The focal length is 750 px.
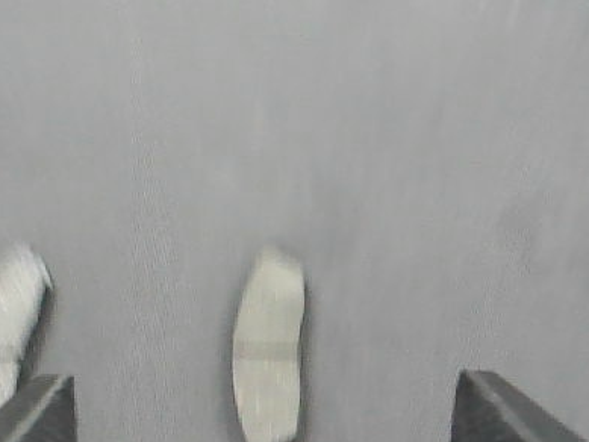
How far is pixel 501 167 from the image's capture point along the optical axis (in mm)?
429

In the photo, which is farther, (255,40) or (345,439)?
(255,40)

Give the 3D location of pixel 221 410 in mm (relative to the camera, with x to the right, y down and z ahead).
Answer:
(-35, 93, 363)

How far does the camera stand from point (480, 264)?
1.313ft

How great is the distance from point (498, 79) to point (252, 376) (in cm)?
23.7

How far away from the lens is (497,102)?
45.1 cm

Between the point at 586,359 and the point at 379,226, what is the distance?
0.12 meters

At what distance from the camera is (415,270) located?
0.40 m

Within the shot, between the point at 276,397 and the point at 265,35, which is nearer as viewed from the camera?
the point at 276,397

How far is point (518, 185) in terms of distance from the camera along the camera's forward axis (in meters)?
0.42

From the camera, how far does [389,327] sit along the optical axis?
383mm

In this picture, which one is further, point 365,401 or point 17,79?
point 17,79

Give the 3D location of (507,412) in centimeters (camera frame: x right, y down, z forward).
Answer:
(3.0, 2.7, 10.6)

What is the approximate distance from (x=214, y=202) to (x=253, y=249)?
0.124 feet

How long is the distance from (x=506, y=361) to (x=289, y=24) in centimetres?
24.8

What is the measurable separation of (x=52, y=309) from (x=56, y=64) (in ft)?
0.55

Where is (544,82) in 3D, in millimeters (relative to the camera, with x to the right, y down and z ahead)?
(148, -82, 458)

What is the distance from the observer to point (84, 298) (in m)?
0.39

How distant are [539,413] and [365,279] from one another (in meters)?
0.29

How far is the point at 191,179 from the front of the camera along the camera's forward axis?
0.43 m

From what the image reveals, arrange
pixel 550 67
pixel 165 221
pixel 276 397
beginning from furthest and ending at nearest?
pixel 550 67
pixel 165 221
pixel 276 397

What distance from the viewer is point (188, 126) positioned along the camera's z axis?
0.45m

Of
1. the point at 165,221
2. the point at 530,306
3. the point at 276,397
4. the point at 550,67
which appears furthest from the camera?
the point at 550,67
